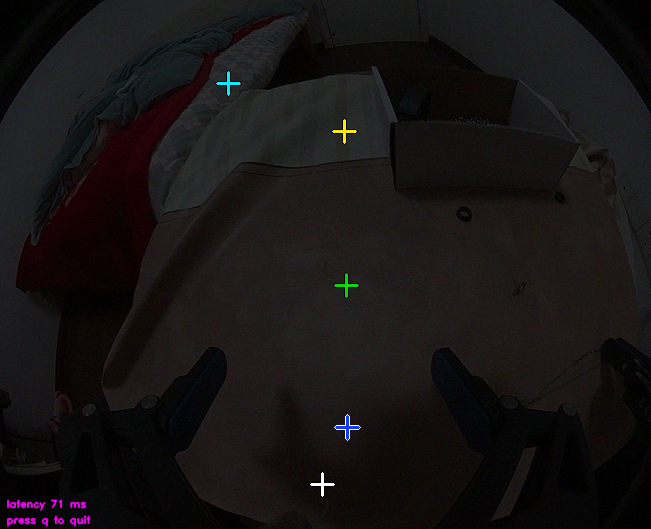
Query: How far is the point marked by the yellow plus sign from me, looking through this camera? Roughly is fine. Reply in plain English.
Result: Its depth is about 10 inches.
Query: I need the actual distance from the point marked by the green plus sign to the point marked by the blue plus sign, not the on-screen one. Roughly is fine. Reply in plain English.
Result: I'd say 4 inches.
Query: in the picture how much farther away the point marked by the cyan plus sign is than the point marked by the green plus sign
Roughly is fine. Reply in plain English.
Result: I'd say 9 inches.
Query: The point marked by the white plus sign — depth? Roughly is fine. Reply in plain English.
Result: I'd estimate 5 inches.
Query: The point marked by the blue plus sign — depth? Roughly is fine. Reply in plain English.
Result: Estimated at 5 inches.
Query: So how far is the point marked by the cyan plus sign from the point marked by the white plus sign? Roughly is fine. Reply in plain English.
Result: approx 26 inches
